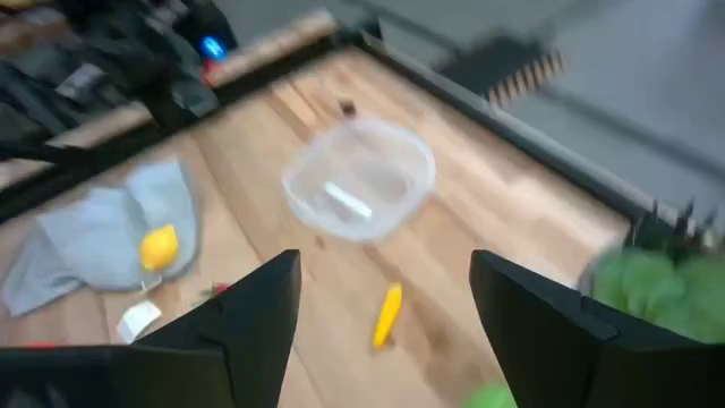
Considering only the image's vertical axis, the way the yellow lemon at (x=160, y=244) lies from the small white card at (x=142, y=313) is up.
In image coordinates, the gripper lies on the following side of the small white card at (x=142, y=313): right.
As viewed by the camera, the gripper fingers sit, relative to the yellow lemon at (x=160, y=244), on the right.
